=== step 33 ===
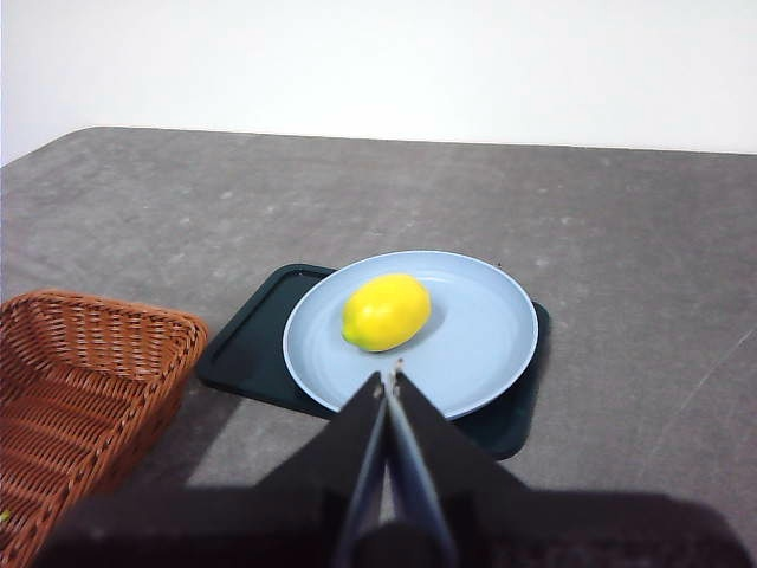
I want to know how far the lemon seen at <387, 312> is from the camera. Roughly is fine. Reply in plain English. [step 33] Somewhere near 398 millimeters.
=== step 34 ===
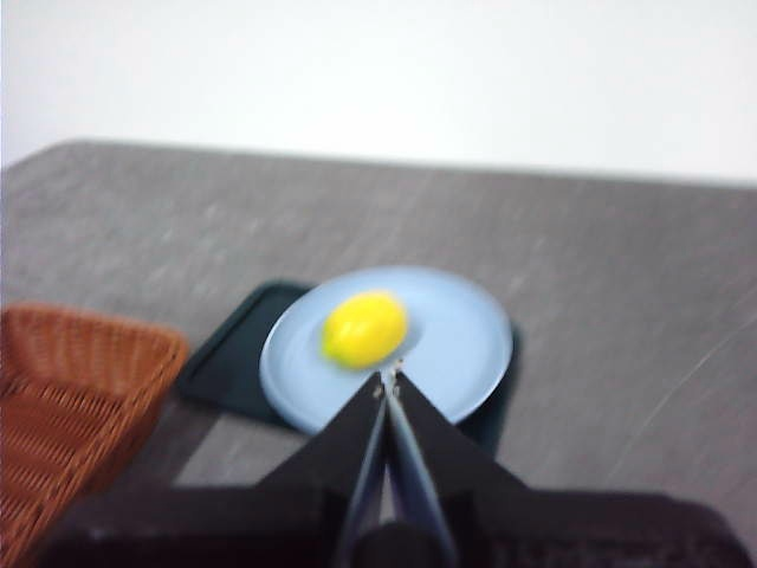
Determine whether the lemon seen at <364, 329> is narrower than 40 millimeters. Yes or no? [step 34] No.
